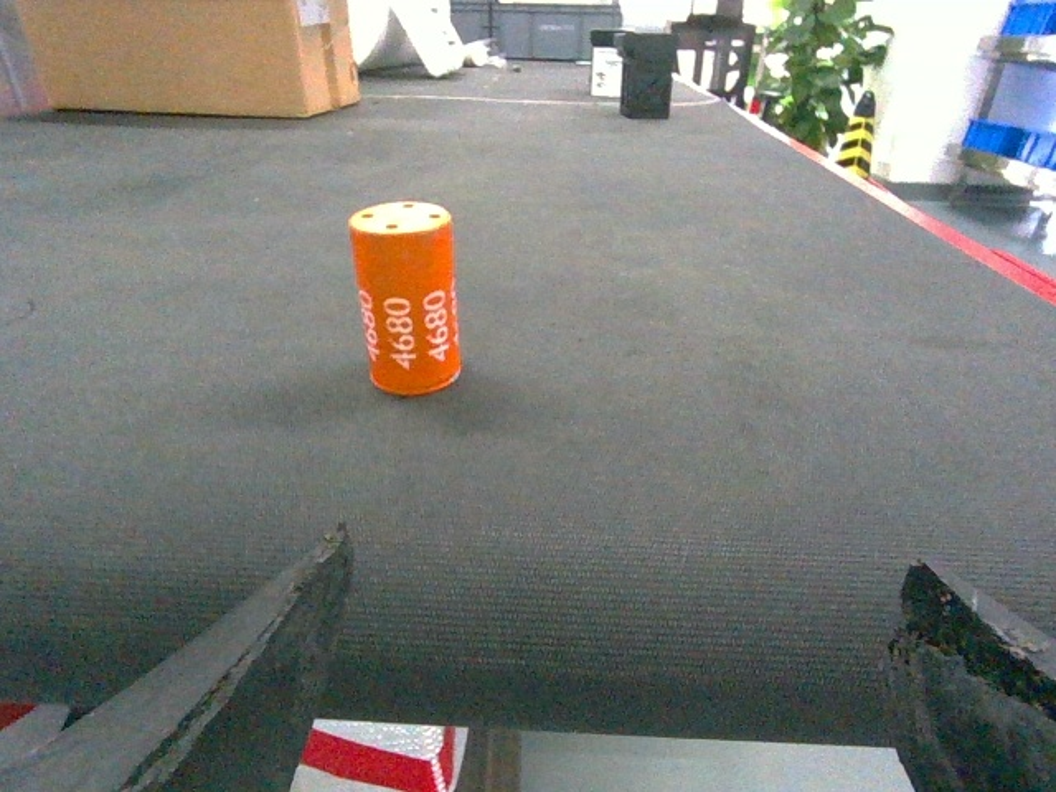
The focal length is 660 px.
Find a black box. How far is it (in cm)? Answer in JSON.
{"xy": [647, 76], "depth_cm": 115.1}
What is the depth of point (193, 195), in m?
0.65
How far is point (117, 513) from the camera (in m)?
0.25
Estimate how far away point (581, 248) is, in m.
0.53
